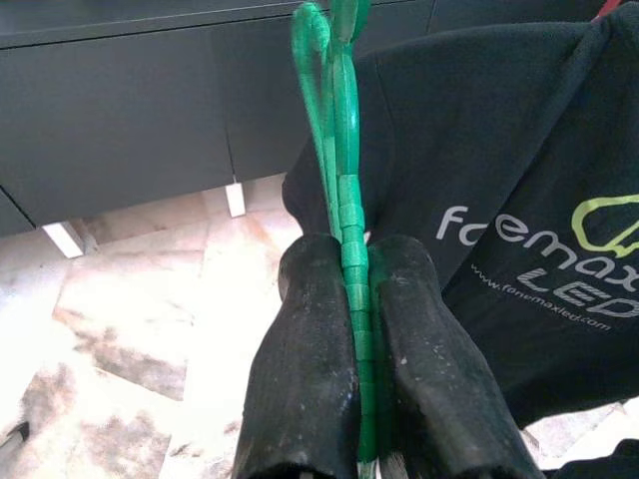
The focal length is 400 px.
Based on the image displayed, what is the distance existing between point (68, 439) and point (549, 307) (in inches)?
30.80

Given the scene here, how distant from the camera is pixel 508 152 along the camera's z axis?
0.23 metres

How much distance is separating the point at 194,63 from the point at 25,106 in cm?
22.6

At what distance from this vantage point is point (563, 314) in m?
0.35

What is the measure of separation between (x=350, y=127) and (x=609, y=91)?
162mm

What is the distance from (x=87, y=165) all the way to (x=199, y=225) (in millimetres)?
370

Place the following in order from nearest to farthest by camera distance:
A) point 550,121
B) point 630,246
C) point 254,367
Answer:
point 254,367, point 550,121, point 630,246

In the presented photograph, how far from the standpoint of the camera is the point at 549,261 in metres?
0.30

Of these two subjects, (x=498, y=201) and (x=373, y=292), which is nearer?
(x=373, y=292)

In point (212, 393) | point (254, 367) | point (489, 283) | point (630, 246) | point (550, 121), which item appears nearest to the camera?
point (254, 367)

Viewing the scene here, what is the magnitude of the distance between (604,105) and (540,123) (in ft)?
0.09

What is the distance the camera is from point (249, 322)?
0.84 meters

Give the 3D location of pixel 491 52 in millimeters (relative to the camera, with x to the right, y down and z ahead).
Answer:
(86, -95, 195)

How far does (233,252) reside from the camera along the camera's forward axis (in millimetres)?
939

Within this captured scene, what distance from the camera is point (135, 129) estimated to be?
1.962 ft

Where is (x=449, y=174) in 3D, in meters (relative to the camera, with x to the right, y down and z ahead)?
(0.086, -0.046, 0.259)

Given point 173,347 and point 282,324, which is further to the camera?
point 173,347

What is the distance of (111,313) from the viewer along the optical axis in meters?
0.84

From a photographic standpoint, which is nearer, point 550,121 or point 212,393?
point 550,121

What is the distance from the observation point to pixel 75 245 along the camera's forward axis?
2.913 feet

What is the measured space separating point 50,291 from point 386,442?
996mm

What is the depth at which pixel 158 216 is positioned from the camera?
0.99 m

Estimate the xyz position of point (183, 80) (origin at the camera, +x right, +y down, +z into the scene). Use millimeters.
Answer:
(-191, -232, 561)
